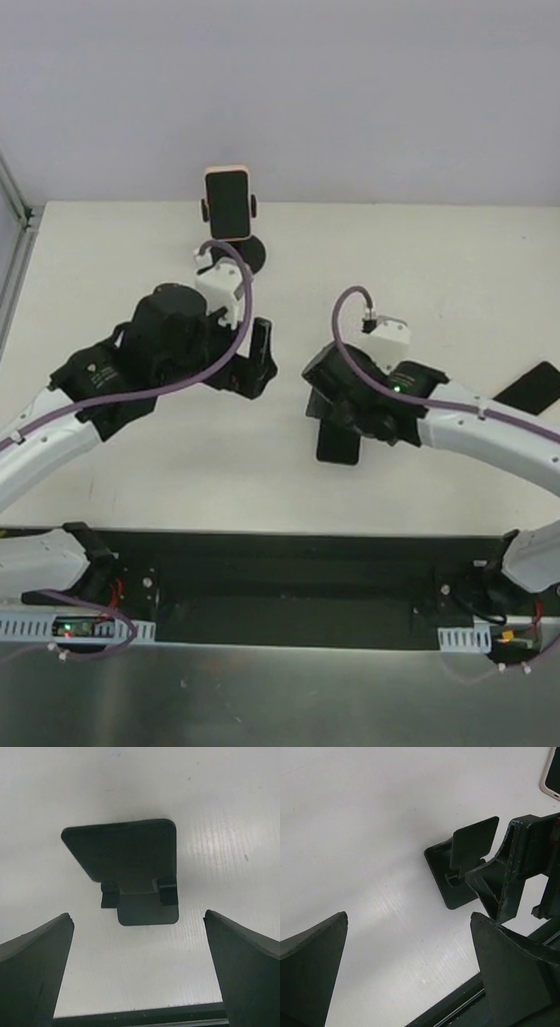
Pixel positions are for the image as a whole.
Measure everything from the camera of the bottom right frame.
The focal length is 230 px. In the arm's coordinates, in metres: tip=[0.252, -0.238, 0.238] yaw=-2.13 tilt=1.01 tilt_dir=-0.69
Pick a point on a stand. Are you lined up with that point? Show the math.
Stand: pixel (462, 867)
Spot straight below the gripper: (381, 917)
Gap right in the picture ≈ 0.108 m
Gap up in the picture ≈ 0.070 m
Picture right, in the arm's axes = (cos(yaw), sin(yaw)) = (cos(-2.13), sin(-2.13)) = (-0.531, -0.848)
Picture up, in the arm's axes = (-sin(yaw), cos(yaw)) = (0.848, -0.531)
Move = gap right · picture right + gap up · picture up = 0.108 · (-0.531, -0.848) + 0.070 · (0.848, -0.531) = (0.002, -0.129) m
Target = tip + move = (0.252, -0.238) + (0.002, -0.129) = (0.254, -0.367) m
Distance to move = √(0.002² + (-0.129)²) = 0.129 m
Lined up (within 0.02 m)? 0.129 ≥ 0.02, so no
